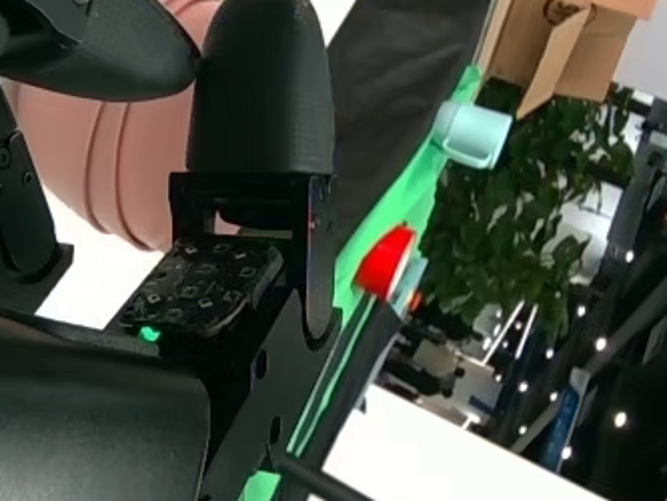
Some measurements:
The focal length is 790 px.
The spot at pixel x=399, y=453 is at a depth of 207 centimetres.
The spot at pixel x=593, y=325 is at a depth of 524 centimetres.
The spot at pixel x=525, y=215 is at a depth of 407 centimetres.
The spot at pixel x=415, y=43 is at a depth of 106 centimetres.
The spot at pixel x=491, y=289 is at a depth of 419 centimetres.
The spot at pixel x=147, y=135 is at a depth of 29 centimetres.
